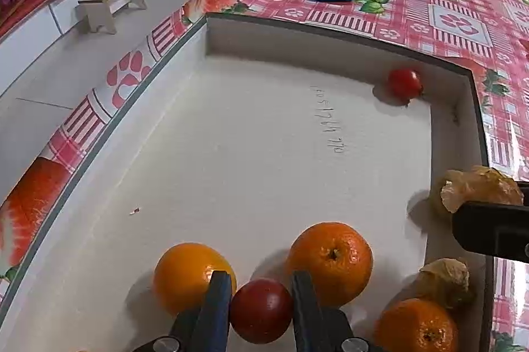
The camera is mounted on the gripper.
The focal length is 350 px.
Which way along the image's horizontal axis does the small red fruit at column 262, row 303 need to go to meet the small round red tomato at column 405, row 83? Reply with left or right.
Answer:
right
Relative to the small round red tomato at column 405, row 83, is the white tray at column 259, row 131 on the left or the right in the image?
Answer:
left
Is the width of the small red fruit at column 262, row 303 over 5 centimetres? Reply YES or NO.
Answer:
NO
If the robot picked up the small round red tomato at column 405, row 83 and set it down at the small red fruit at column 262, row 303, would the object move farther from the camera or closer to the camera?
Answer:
closer
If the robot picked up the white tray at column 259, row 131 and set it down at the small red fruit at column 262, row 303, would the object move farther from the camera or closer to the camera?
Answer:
closer
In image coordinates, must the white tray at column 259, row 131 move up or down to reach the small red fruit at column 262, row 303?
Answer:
down
